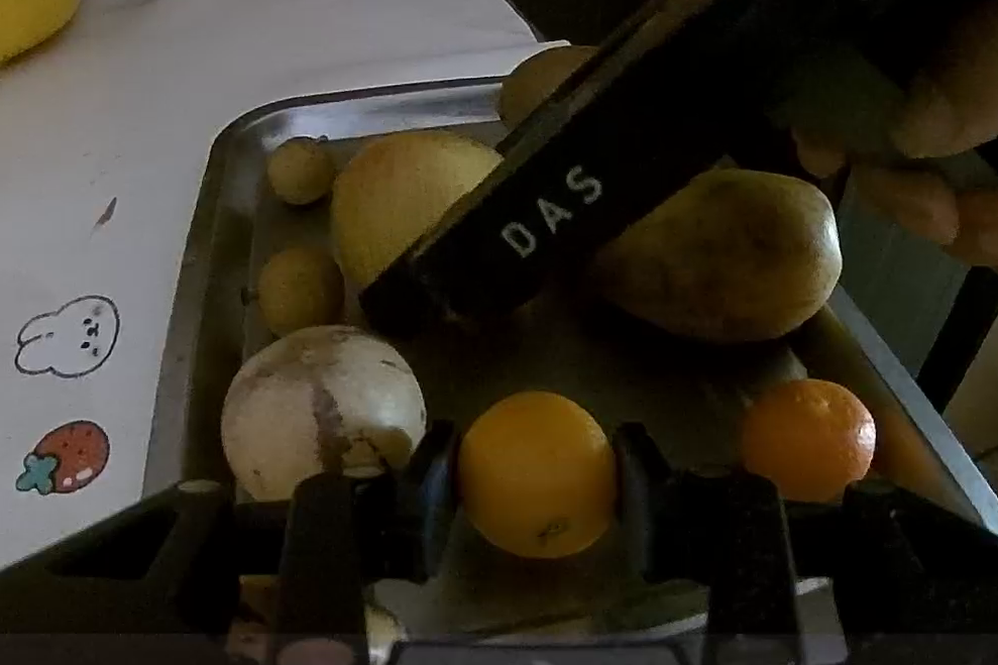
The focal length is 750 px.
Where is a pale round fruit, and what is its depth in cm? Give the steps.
Pixel: (403, 182)
Edge pixels: (334, 246), (457, 134)
Span in the image = √((457 - 334)² + (246 - 134)²) = 166 px
Physical span ≈ 4.9 cm
Depth = focal length × physical span / span in the image = 750 × 4.9 / 166 = 22.1 cm
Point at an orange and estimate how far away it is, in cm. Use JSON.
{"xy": [537, 464], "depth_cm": 12.7}
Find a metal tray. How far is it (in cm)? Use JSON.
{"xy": [610, 363], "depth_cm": 22.0}
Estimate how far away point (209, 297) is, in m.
0.221
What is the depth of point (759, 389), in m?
0.213
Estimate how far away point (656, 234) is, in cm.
20.6
